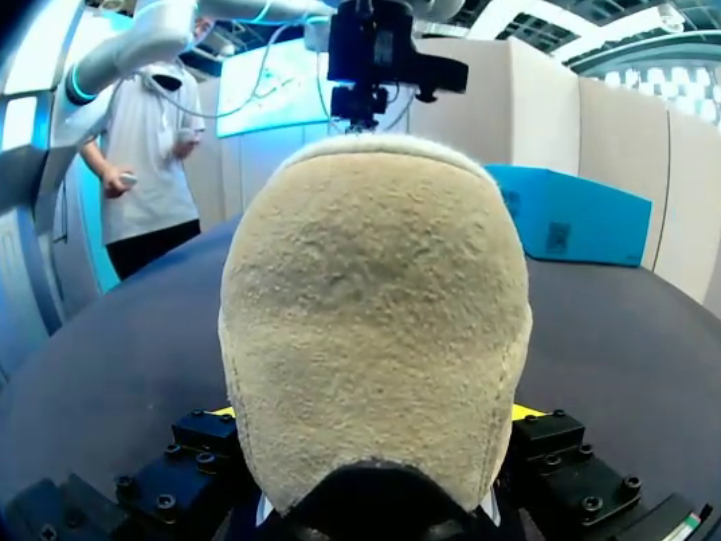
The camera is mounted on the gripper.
How far is point <474, 81> from me, looking through this camera?
A) 140cm
B) 229cm
A
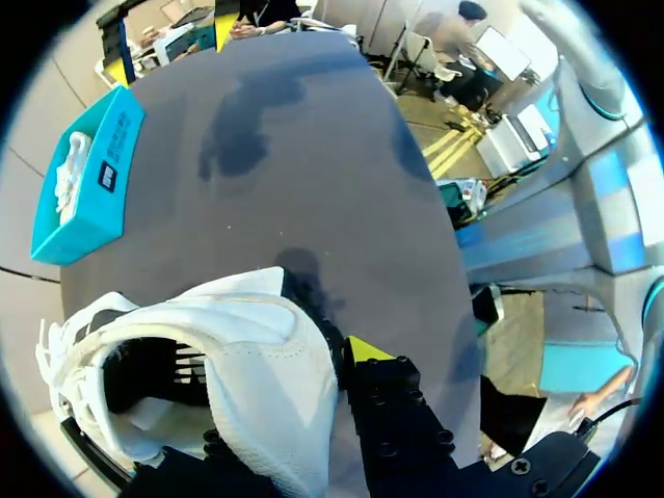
How far is point <279, 92> from me, looking through this camera?
A) 21cm
B) 40cm
B
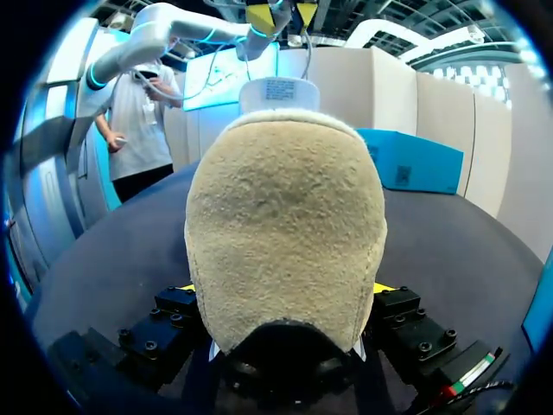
How far is point <206, 111> from me, looking through this camera?
A) 160cm
B) 97cm
C) 437cm
D) 264cm
A
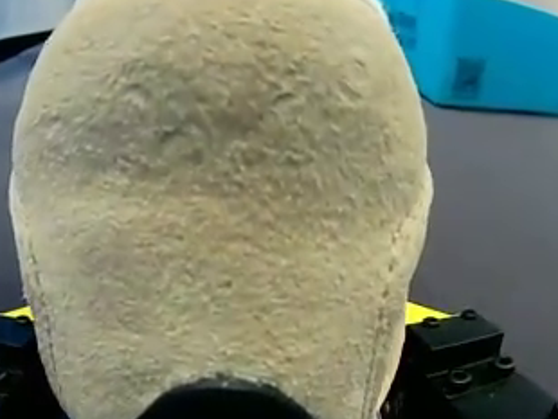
How far is point <38, 232> from me, looking through this camera?
A) 5cm
B) 9cm
A
